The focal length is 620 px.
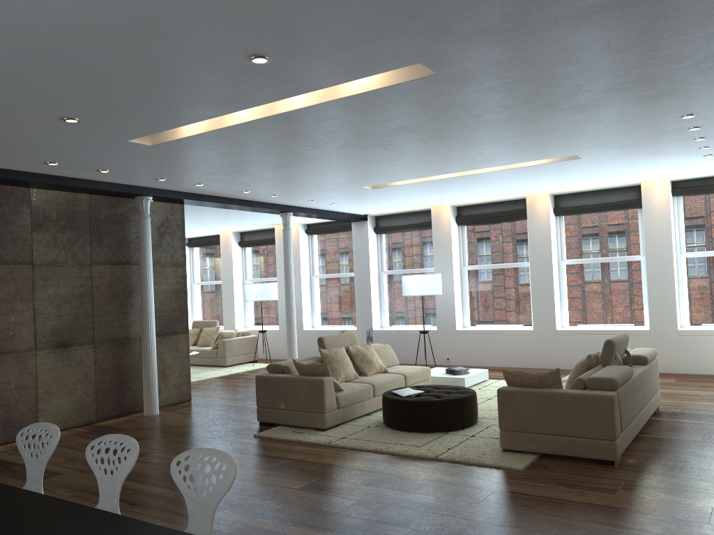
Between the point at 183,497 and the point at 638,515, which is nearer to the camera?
the point at 638,515

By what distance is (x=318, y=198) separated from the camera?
9890 mm

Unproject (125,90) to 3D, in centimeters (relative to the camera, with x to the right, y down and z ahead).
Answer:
(-159, -122, 427)

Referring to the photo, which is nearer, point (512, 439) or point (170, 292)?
point (512, 439)

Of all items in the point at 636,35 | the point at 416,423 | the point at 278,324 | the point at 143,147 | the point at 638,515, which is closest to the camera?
the point at 636,35

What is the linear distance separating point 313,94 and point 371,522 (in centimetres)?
315

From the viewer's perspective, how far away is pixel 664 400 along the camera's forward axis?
7.55 metres

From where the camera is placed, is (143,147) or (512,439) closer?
(512,439)

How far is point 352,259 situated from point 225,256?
343 centimetres

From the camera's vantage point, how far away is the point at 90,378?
25.4 feet

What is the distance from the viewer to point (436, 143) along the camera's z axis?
6.31m

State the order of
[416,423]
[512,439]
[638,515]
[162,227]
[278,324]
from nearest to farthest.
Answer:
[638,515] → [512,439] → [416,423] → [162,227] → [278,324]

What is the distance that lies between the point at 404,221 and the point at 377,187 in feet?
11.1

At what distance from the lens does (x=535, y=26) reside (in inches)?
137

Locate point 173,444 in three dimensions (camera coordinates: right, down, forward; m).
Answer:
(-1.93, 1.86, 6.52)

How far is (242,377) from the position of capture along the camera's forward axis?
11.3 m

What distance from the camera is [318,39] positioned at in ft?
11.6

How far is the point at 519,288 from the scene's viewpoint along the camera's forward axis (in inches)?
440

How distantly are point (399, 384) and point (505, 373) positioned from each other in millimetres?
2557

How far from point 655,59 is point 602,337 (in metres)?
6.76

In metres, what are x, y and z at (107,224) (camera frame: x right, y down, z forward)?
(-3.25, -0.56, 8.06)

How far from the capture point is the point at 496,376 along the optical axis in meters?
10.1

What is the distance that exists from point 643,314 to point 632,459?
5392 mm
